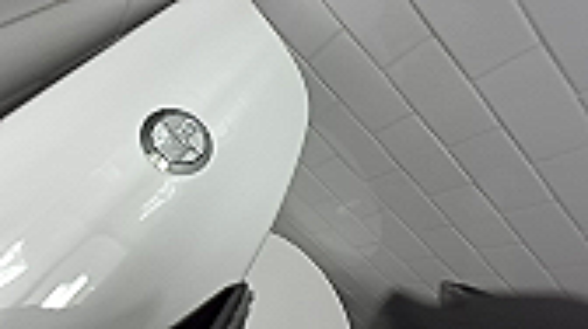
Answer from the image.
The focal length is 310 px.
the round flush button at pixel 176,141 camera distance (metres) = 0.257
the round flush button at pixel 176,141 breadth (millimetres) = 56
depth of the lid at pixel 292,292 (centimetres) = 70.8
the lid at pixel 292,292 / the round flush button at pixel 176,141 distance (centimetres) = 54.8
